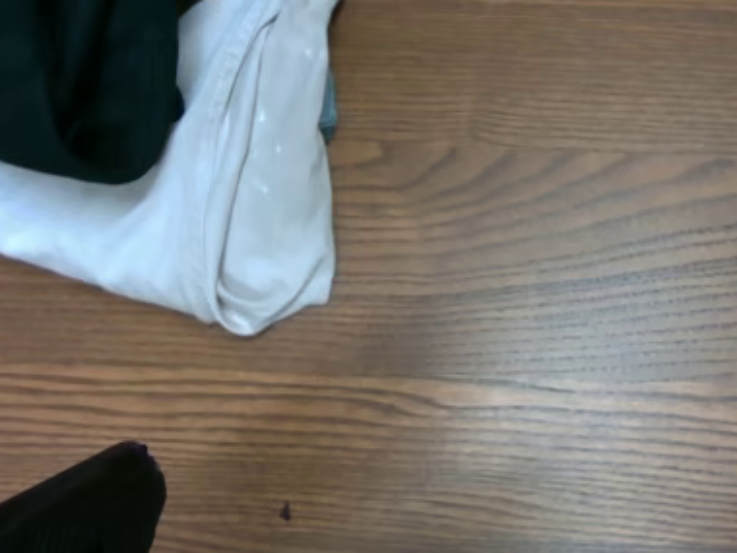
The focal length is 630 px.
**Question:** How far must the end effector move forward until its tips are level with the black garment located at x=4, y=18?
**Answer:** Around 14.3 centimeters forward.

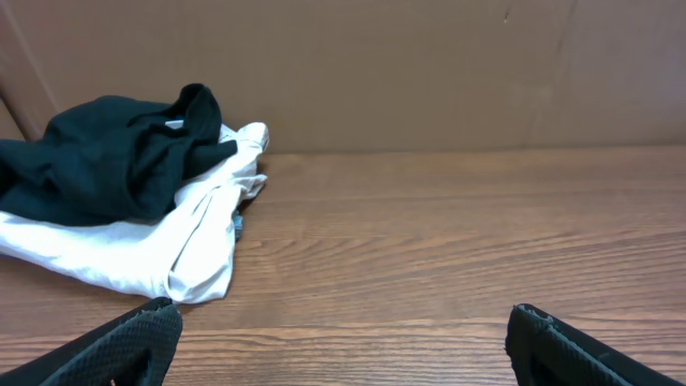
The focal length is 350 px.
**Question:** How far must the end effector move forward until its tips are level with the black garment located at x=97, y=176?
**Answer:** Around 20.9 centimeters forward.

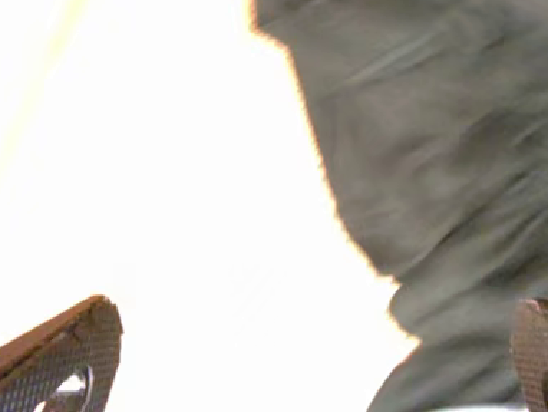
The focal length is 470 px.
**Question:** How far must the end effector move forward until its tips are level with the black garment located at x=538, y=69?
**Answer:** Around 17.3 centimeters forward.

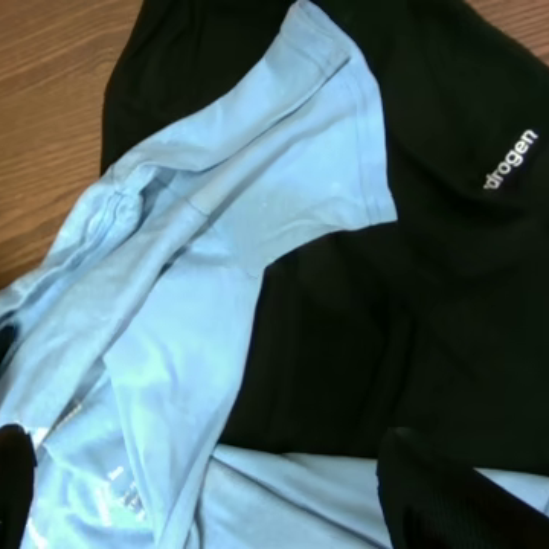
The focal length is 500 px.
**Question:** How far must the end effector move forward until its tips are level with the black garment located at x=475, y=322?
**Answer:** Around 19.1 centimeters forward.

